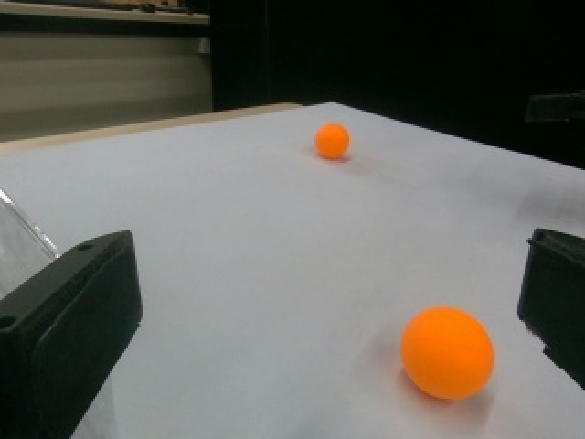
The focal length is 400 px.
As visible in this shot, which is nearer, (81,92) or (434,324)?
(434,324)

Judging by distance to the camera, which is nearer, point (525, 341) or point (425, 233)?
point (525, 341)

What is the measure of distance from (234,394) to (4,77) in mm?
1535

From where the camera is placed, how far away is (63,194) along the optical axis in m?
0.32

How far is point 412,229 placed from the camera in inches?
13.22

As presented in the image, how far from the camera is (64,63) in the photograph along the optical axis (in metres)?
1.40

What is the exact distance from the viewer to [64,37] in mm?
1365

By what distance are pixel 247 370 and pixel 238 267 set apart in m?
0.08

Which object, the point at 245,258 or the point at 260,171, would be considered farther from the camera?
the point at 260,171

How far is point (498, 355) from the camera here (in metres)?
0.21

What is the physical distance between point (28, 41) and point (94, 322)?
1.60 metres

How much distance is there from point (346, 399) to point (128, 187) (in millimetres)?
257

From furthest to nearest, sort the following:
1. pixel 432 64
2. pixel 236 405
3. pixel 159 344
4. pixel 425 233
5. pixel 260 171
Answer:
pixel 432 64 > pixel 260 171 > pixel 425 233 > pixel 159 344 > pixel 236 405

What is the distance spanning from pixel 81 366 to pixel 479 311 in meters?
0.24

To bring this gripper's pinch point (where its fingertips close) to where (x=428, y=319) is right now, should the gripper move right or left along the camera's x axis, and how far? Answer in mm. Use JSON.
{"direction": "right", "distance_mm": 53}

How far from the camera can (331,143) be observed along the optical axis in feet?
1.47

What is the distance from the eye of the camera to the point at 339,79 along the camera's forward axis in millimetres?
1099

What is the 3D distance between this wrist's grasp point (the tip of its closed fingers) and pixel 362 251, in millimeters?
187

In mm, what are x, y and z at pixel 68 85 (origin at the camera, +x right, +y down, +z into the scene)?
(-817, -490, 1433)

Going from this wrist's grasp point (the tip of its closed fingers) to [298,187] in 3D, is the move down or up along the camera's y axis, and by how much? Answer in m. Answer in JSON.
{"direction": "up", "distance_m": 0.038}

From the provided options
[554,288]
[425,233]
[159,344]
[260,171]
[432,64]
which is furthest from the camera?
[432,64]

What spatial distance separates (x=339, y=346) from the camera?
0.21 meters

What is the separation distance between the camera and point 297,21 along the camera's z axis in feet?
3.81

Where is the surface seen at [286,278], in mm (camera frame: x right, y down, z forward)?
(-4, 38, 254)

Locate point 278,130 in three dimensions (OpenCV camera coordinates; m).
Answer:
(-0.019, -0.121, 0.541)

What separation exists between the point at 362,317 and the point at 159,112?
172.4 cm

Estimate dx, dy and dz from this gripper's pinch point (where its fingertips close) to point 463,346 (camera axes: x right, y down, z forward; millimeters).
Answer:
(64, 46, 54)
